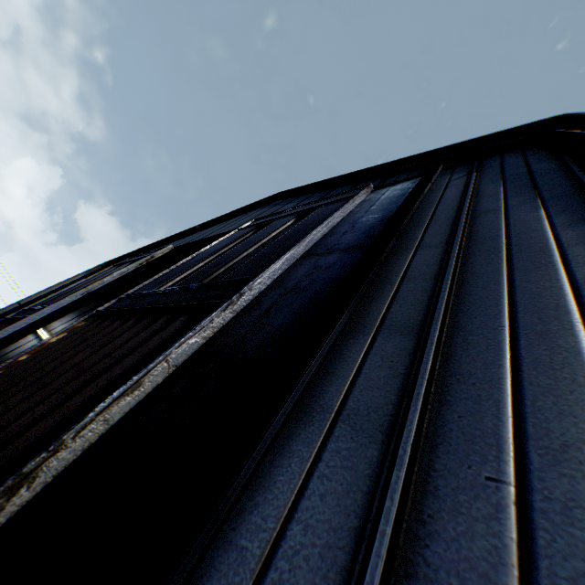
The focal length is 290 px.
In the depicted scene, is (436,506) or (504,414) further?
(504,414)

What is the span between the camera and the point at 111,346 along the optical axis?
4.17 metres

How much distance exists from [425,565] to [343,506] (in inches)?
15.0

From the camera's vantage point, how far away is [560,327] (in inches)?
71.3

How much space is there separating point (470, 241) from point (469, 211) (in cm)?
112

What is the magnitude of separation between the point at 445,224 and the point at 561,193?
1.27 meters

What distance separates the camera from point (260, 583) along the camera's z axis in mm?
1229

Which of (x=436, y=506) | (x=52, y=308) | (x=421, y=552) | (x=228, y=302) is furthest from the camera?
(x=52, y=308)

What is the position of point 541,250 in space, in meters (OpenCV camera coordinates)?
(2.23, -0.37, 2.62)

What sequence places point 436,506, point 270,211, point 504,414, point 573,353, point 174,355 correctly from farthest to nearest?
point 270,211 > point 174,355 > point 573,353 > point 504,414 > point 436,506

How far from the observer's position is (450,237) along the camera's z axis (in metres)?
3.61

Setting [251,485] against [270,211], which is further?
[270,211]

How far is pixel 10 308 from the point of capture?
17.0 meters

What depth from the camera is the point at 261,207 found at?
16.6 m

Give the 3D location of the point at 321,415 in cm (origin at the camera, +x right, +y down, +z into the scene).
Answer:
(19, 80, 190)

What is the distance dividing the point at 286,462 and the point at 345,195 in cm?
787

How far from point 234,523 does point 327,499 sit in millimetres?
501

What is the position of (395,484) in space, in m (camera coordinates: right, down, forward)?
(0.48, 0.90, 1.37)

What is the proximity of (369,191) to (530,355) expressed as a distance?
23.1 ft

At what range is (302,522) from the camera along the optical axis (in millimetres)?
1379

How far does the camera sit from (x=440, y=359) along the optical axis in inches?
76.5

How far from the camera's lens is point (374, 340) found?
2375 millimetres

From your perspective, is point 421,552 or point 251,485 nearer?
point 421,552
